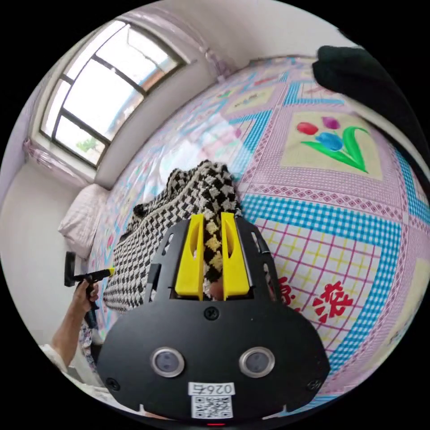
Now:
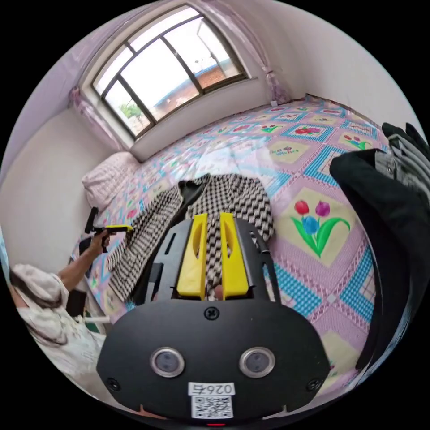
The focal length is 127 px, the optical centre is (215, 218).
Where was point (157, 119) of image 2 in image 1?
[111, 139]
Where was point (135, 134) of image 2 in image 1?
[95, 163]
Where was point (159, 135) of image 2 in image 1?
[117, 154]
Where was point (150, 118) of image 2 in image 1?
[104, 141]
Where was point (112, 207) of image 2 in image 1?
[95, 245]
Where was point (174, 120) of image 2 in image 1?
[127, 133]
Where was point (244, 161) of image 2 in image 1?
[211, 125]
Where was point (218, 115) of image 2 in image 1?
[169, 111]
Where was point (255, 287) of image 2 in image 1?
on the gripper
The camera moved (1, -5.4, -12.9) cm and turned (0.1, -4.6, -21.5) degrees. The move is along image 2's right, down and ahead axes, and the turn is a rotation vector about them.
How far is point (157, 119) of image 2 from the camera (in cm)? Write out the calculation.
In image 1: (111, 139)
Lens distortion: too large to triangulate
Estimated depth ~ 133.2 cm
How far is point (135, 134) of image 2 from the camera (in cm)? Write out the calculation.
In image 1: (95, 163)
Lens distortion: too large to triangulate
Estimated depth ~ 150.8 cm
